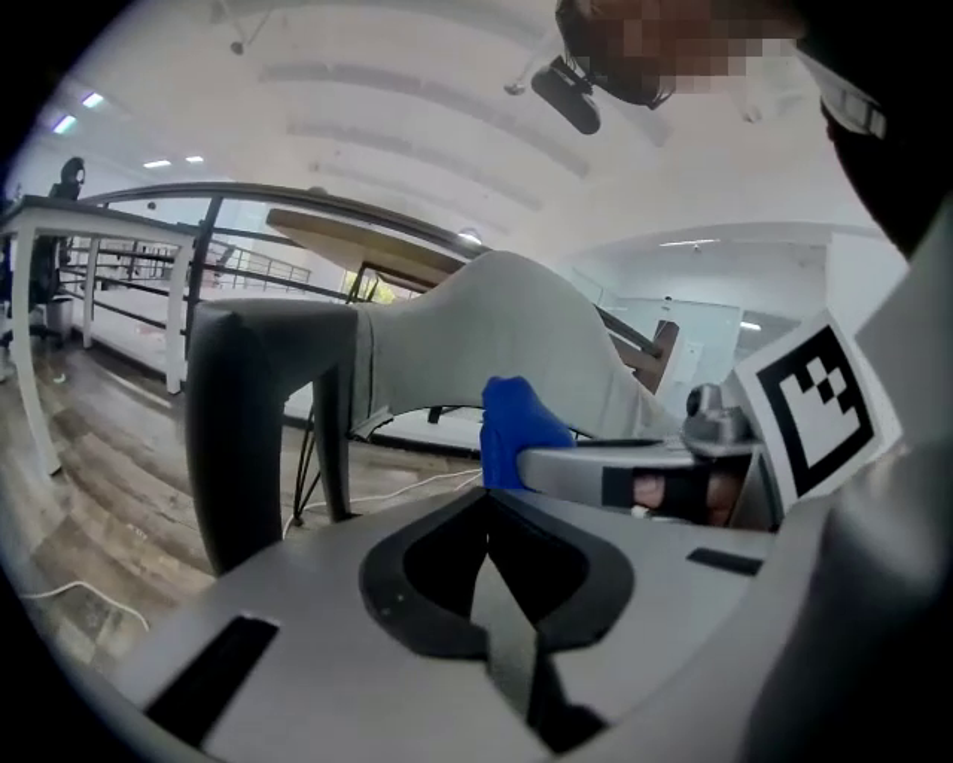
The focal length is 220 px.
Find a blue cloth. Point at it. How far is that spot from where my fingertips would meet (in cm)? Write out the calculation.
Where the fingertips would meet: pixel (496, 484), depth ≈ 11.0 cm
Blue cloth: pixel (517, 422), depth ≈ 14.7 cm
Forward = object depth - fingertip depth = 14.7 - 11.0 = 3.7 cm
Right of the fingertips ≈ 1.6 cm
Down from the fingertips ≈ -2.6 cm
Distance = sqrt(forward^2 + right^2 + down^2) = sqrt(3.7^2 + 1.6^2 + (-2.6)^2) = 4.8 cm
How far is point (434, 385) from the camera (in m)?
0.282
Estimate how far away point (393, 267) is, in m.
0.412
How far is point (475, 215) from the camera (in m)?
4.333
